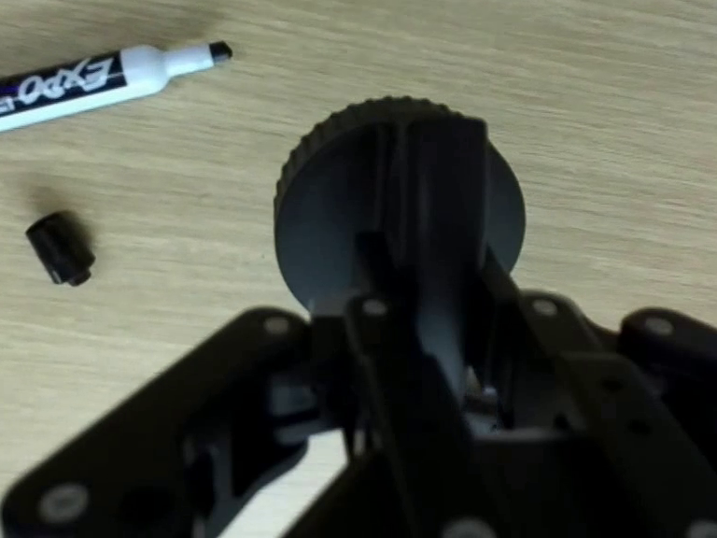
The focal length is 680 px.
Prompt: Which way should the small marker cap at pixel 61,247 slide to get closer to the centre of the photo, left or right?
A: right
B: left
Response: A

Prompt: If the black lid is handed over to where the small marker cap at pixel 61,247 sits, which way does it travel in the image, left or right?
A: right
B: left
Response: B

Prompt: If the camera were focused on the black lid, would switching to the small marker cap at pixel 61,247 mean focusing farther away?
A: no
B: yes
Response: B

Prompt: If a robot cleared objects in order of distance from the camera, nearest first, would the black lid be cleared before the small marker cap at pixel 61,247?
A: yes
B: no
Response: A

